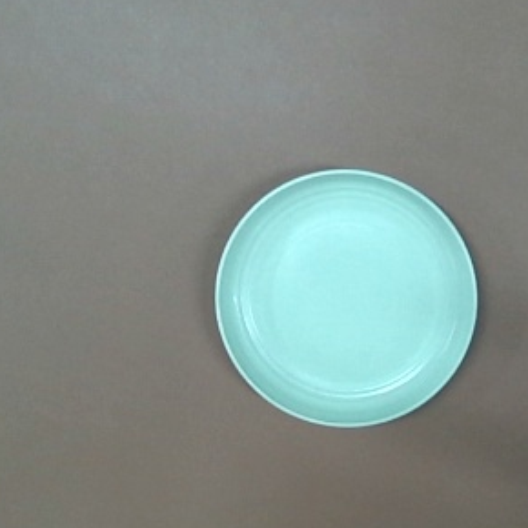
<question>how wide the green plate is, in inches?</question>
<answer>Roughly 7.8 in</answer>
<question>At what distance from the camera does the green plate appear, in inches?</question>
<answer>Roughly 21.8 in</answer>
